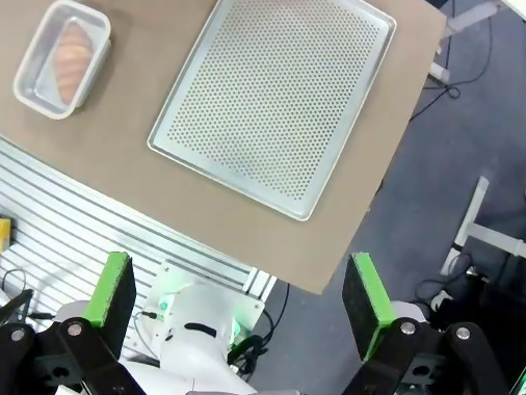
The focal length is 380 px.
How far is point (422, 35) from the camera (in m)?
0.645
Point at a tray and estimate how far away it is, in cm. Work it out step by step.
Location: (266, 98)
Opposite edges: (194, 44), (354, 121)
Size in the image = sqrt((354 - 194)^2 + (121 - 44)^2) = 178 px
True size: about 30.9 cm
Depth = focal length * true size / size in the image = 380 * 30.9 / 178 = 66.0 cm
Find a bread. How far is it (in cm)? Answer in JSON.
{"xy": [72, 57], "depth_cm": 59.0}
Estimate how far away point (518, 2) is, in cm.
65.4
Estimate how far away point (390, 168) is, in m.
1.580
